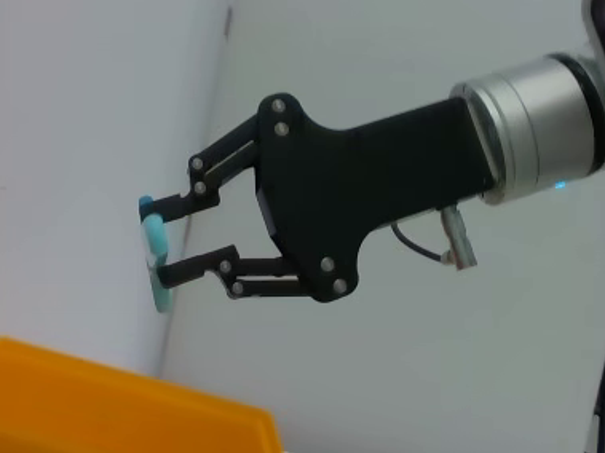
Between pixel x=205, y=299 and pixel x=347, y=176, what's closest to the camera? pixel x=347, y=176
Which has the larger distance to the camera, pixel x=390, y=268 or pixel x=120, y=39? pixel x=390, y=268
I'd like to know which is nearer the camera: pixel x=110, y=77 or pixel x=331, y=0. pixel x=110, y=77
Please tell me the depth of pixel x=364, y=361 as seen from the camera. ~910 mm
